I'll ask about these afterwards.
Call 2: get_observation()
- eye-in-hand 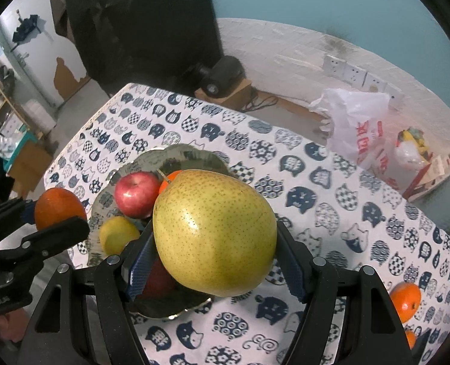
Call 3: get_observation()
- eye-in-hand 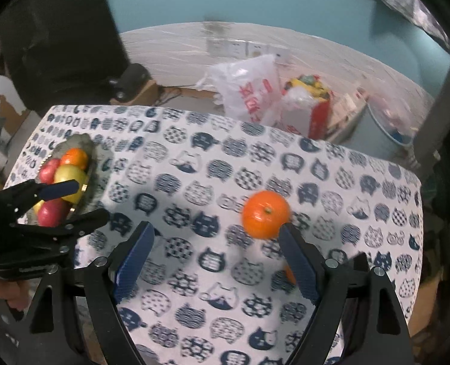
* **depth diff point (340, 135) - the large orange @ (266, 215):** 44.2cm.
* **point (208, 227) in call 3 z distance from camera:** 26.0cm.
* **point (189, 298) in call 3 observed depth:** 21.4cm.
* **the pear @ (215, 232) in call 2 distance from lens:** 7.6cm.
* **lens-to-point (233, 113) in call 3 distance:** 67.9cm.
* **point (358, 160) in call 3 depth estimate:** 26.7cm.
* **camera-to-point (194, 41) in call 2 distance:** 61.2cm.
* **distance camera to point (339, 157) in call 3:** 27.1cm.
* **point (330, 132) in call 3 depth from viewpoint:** 66.3cm.
